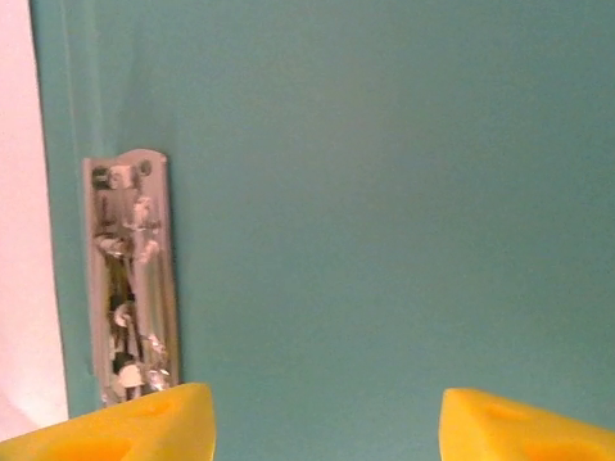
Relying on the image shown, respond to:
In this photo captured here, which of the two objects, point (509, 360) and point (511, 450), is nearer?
point (511, 450)

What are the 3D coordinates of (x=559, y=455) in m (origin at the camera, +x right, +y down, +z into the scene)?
(0.036, 0.032, 0.071)

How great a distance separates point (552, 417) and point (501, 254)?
45mm

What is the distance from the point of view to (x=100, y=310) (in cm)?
18.7

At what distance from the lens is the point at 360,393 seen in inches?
5.49

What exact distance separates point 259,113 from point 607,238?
9.6cm

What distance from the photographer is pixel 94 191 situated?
0.606ft

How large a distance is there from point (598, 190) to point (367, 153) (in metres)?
0.054

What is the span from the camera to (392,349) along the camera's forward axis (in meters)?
0.133

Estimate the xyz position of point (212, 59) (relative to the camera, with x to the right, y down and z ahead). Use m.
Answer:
(-0.029, -0.053, 0.156)

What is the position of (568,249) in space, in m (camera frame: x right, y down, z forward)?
(0.056, 0.004, 0.106)

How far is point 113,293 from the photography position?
18.5cm

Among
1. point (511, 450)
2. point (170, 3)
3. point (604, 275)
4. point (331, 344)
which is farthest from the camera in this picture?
point (170, 3)

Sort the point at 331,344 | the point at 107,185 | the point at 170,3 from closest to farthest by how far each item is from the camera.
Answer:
the point at 331,344, the point at 170,3, the point at 107,185

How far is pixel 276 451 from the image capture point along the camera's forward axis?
0.159m

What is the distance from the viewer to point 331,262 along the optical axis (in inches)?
5.52

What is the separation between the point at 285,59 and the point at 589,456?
0.117m

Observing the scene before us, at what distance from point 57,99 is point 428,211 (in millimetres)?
161

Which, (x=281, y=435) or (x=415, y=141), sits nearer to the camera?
(x=415, y=141)

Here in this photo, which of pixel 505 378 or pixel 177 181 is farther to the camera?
pixel 177 181

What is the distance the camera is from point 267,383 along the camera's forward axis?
0.518 feet

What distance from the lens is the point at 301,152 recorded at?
142mm

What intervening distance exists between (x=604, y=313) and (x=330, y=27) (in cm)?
9.5
